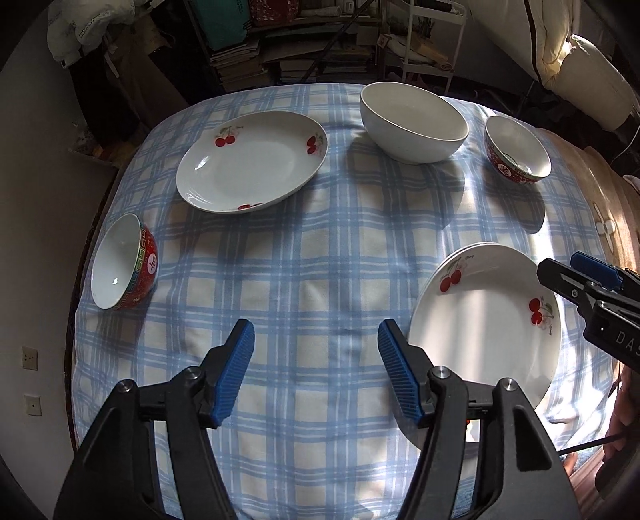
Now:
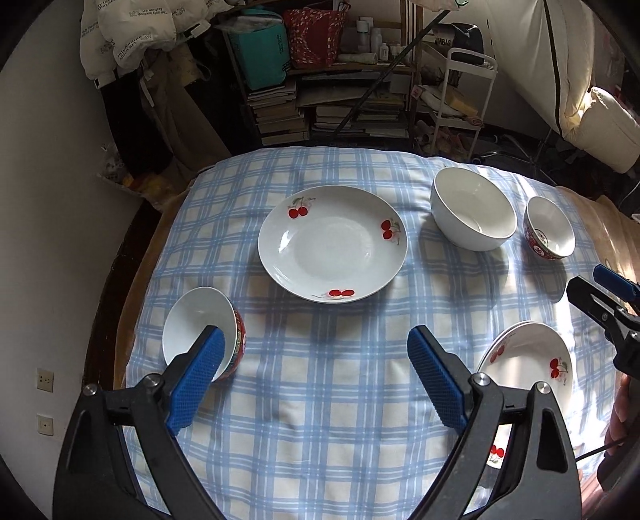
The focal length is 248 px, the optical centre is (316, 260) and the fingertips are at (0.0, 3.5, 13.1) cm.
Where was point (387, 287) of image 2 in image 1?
[304, 200]
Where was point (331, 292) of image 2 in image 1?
[241, 207]
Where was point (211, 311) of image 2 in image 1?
[132, 241]
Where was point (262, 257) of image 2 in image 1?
[179, 182]
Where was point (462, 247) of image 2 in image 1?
[402, 158]
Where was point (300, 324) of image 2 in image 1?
[209, 242]
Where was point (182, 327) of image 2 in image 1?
[112, 263]
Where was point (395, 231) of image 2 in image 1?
[319, 144]
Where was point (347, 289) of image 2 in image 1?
[258, 203]
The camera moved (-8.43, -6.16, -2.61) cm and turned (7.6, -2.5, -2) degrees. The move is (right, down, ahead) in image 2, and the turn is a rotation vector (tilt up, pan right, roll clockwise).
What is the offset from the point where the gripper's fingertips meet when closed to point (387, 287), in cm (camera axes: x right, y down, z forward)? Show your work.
Same point in image 1: (304, 200)
Lens distortion: small
Corrected for the turn = (304, 200) rotated by (-7.6, 2.5, 2) degrees = (316, 234)
Disparity in x = 316 - 387 = -71 px
Pixels from centre = 316 - 316 = 0 px
Depth = (focal length * move right - pixels from centre * move ahead) / disparity = (248 * (-8.43) - 0 * (-2.61)) / (-71) = (-2090.64 - 0) / (-71) = -2090.64 / (-71) = 29.4 cm
Right of the camera: about 8.7 cm
Down from the camera: about 3.4 cm
Offset = (right, down, depth) - fingertips = (8.7, 3.4, 29.4) - (0.0, 3.5, 13.1) = (8.7, -0.1, 16.3) cm
If I closed now, would that point be between the fingertips? no
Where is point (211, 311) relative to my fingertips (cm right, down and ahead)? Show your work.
Same point in image 1: (132, 241)
Lens distortion: too large to triangulate
Depth: about 27.5 cm
Right of the camera: about -12.7 cm
Down from the camera: about 6.2 cm
Offset = (right, down, depth) - fingertips = (-12.7, 6.2, 27.5) - (0.0, 3.5, 13.1) = (-12.7, 2.7, 14.4) cm
If I closed now, would that point be between the fingertips? no
